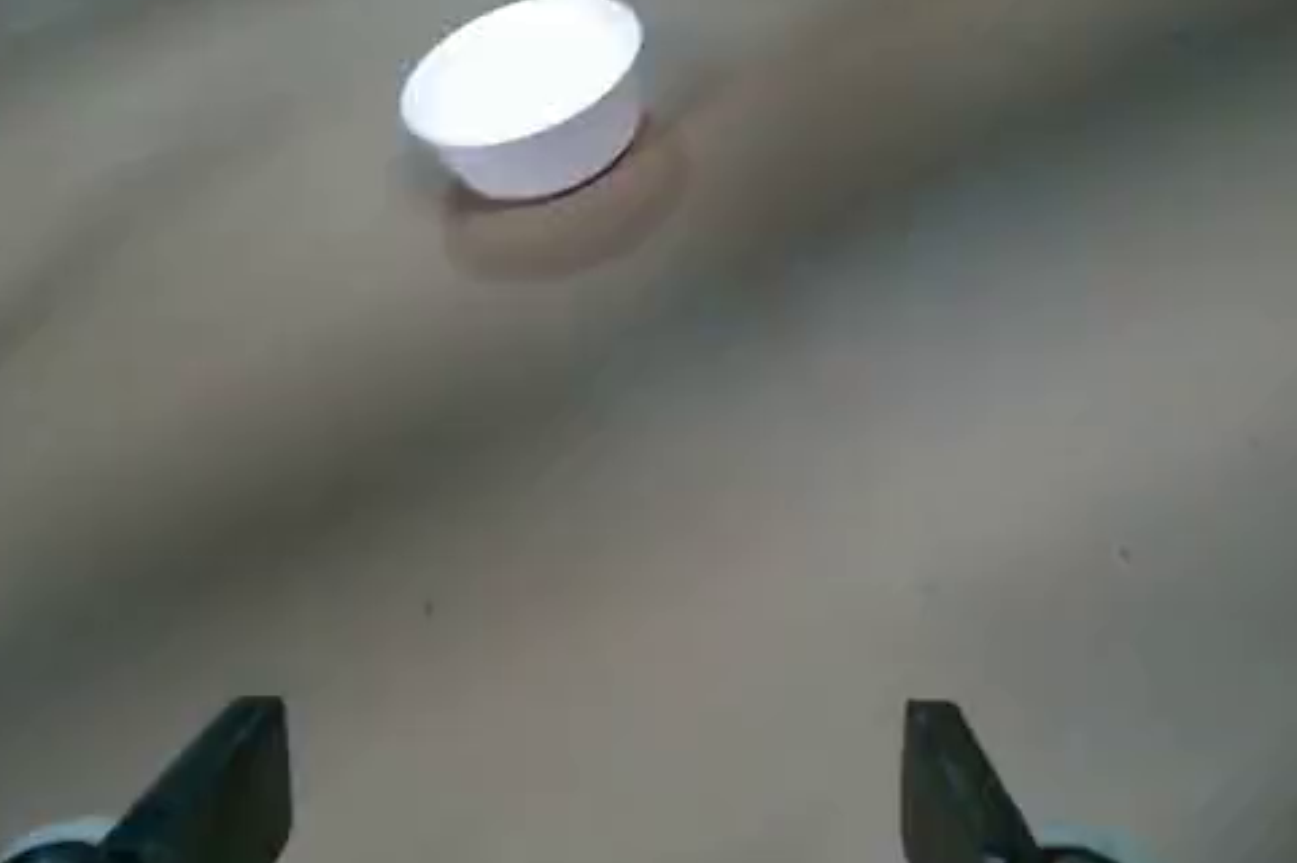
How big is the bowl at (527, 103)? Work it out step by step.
Actual size ≈ 11.7 cm
Edge pixels: (400, 100), (637, 93)
Size in the image = √((637 - 400)² + (100 - 93)²) = 237 px
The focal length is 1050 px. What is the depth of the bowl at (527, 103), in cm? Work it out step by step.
Depth = focal length · actual size / size in the image = 1050 · 11.7 / 237 = 51.8 cm
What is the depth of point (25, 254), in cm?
60.3
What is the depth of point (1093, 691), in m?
0.297
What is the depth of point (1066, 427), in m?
0.353
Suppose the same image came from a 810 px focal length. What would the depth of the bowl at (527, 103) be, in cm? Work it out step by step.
Depth = focal length · actual size / size in the image = 810 · 11.7 / 237 = 40.0 cm
